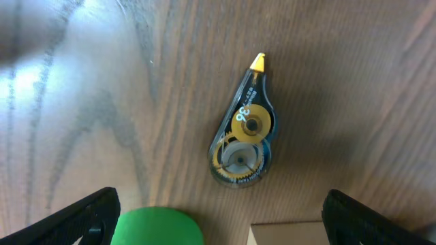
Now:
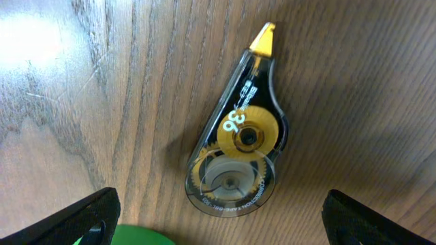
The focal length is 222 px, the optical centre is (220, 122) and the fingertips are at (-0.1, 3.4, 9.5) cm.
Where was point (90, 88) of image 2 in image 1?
[145, 97]
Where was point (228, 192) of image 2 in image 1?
[239, 168]
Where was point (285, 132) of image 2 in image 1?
[275, 121]
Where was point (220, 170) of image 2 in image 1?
[234, 149]
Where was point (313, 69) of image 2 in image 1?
[289, 81]
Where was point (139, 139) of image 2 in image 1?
[174, 133]
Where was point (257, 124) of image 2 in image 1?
[257, 116]
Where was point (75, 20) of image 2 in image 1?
[140, 54]
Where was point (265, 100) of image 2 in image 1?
[261, 100]
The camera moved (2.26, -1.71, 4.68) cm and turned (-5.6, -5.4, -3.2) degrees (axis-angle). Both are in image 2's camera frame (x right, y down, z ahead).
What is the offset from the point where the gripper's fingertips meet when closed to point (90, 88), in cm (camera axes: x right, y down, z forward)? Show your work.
Same point in image 1: (145, 97)
Lens distortion: small
Corrected for the turn = (145, 97) rotated by (5.6, 5.4, 3.2) degrees = (169, 72)
Disparity in x = 169 - 90 = 79 px
Pixels from centre = 169 - 220 = -51 px
Depth = (focal length × move right - pixels from centre × move ahead) / disparity = (222 × 2.26 - (-51) × 4.68) / 79 = (501.72 - (-238.68)) / 79 = 740.4 / 79 = 9.4 cm
Right of the camera = (x - centre x) × depth / focal length = (90 - 220) × 9.4 / 222 = -5.5 cm
Down from the camera = (y - centre y) × depth / focal length = (88 - 122) × 9.4 / 222 = -1.4 cm
Offset = (right, down, depth) - fingertips = (-5.5, -1.4, 9.4) - (-0.1, 3.4, 9.5) = (-5.4, -4.8, -0.1) cm
Between the fingers? no
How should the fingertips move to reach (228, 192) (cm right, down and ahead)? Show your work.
Same point in image 1: (239, 168)
Lens distortion: small
Corrected for the turn = (239, 168) rotated by (5.6, 5.4, 3.2) degrees = (258, 148)
Disparity in y = 148 - 192 = -44 px
Pixels from centre = 148 - 122 = 26 px
Depth = (focal length × move down - pixels from centre × move ahead) / disparity = (222 × (-1.71) - 26 × 4.68) / (-44) = (-379.62 - 121.68) / (-44) = -501.3 / (-44) = 11.4 cm
Right of the camera = (x - centre x) × depth / focal length = (228 - 220) × 11.4 / 222 = 0.4 cm
Down from the camera = (y - centre y) × depth / focal length = (192 - 122) × 11.4 / 222 = 3.6 cm
Offset = (right, down, depth) - fingertips = (0.4, 3.6, 11.4) - (-0.1, 3.4, 9.5) = (0.5, 0.2, 1.9) cm
Between the fingers? no
